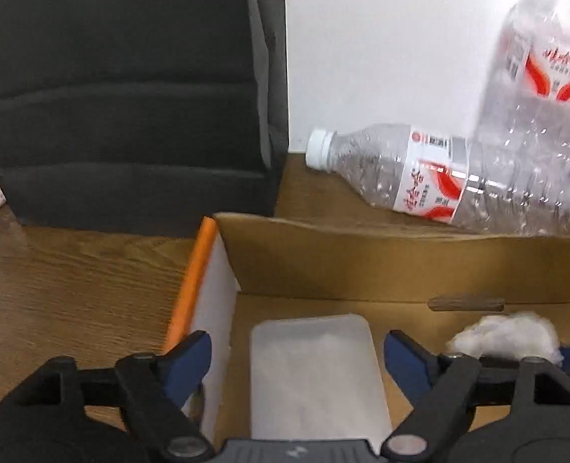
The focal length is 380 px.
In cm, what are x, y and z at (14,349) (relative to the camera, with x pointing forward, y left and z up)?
(21.2, 19.9, -8.3)

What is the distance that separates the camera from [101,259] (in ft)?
0.871

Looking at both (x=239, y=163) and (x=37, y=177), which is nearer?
(x=239, y=163)

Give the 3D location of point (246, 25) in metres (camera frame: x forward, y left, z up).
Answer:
(0.160, 0.019, 0.099)

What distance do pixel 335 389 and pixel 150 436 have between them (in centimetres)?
11.1

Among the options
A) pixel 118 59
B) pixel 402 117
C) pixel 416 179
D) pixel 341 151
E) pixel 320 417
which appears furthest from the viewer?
pixel 402 117

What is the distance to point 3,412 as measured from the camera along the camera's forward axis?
5.7 cm

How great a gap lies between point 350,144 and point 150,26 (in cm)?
16.4

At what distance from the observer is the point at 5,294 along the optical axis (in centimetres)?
24.4

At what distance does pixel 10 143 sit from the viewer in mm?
232

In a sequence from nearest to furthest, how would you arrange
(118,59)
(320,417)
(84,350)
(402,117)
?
(320,417) → (118,59) → (84,350) → (402,117)

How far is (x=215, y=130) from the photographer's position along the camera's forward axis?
21.1 cm

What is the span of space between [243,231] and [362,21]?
0.636ft

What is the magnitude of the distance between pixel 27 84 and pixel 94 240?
13.7 cm

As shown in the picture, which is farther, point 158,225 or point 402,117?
point 402,117

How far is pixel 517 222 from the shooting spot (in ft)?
0.768

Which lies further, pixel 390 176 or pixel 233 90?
pixel 390 176

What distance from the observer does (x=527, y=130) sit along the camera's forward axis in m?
0.255

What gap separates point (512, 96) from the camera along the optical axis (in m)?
0.242

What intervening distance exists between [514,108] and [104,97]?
0.973 feet

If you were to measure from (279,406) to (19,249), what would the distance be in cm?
27.3

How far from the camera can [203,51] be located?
0.173m

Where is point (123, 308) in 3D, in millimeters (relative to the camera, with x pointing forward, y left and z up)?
(236, 110, -52)
